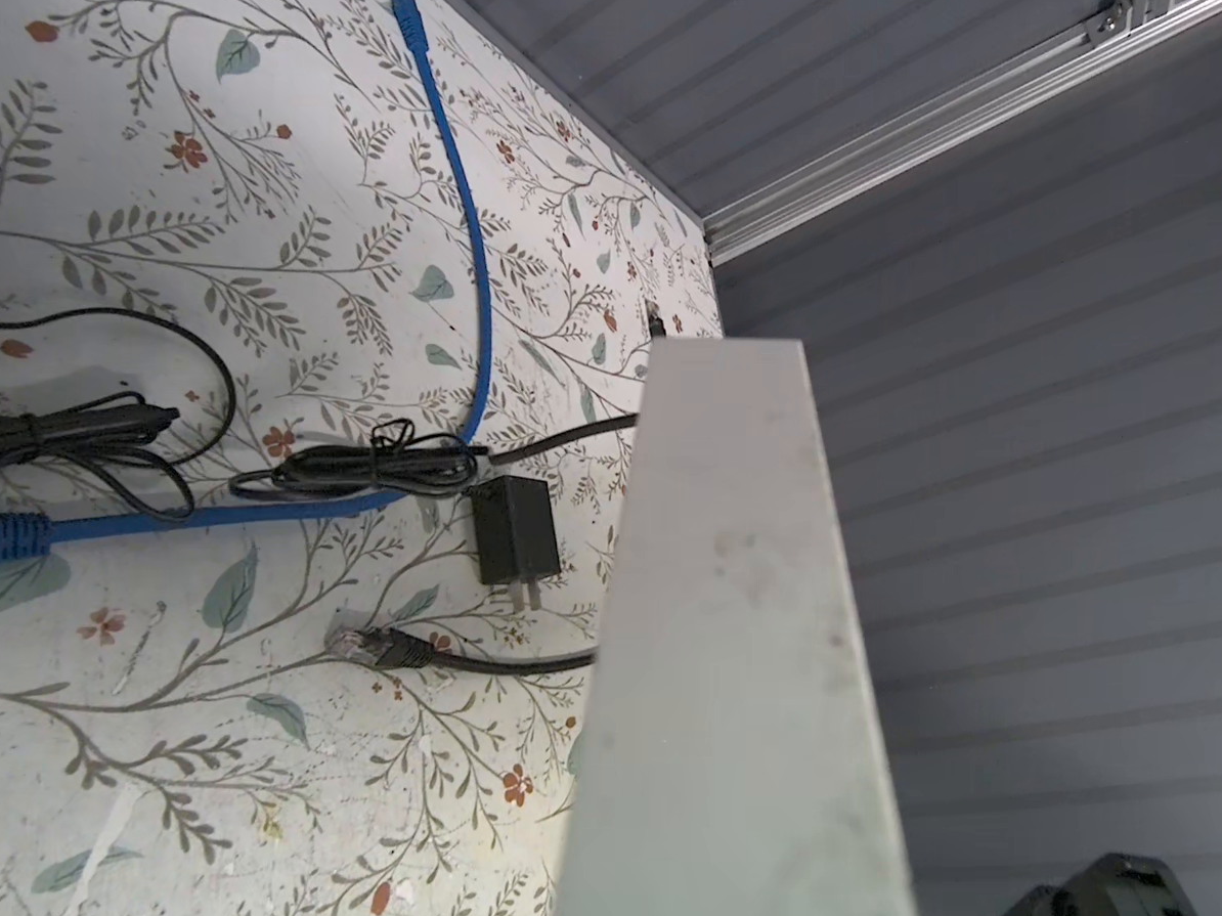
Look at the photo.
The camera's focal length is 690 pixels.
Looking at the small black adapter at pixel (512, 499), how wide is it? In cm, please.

3.9

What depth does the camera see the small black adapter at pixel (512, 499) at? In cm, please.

35.0

